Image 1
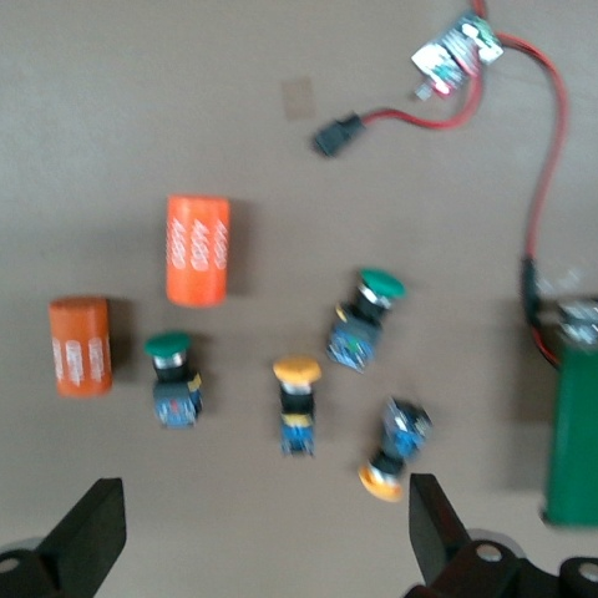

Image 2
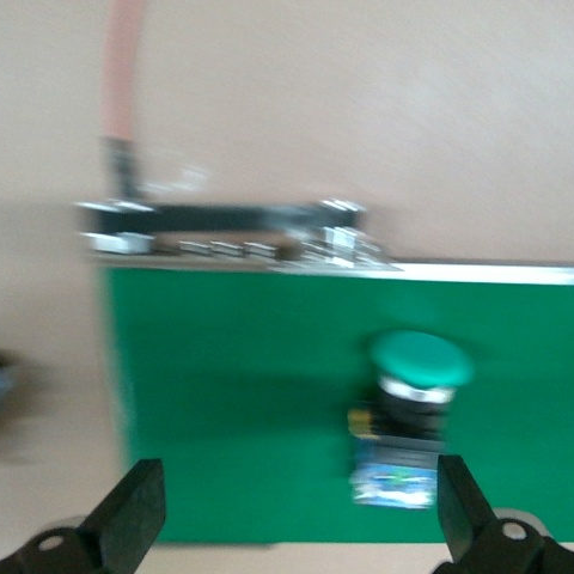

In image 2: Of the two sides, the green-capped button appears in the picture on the right.
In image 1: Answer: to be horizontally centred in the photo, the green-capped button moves right.
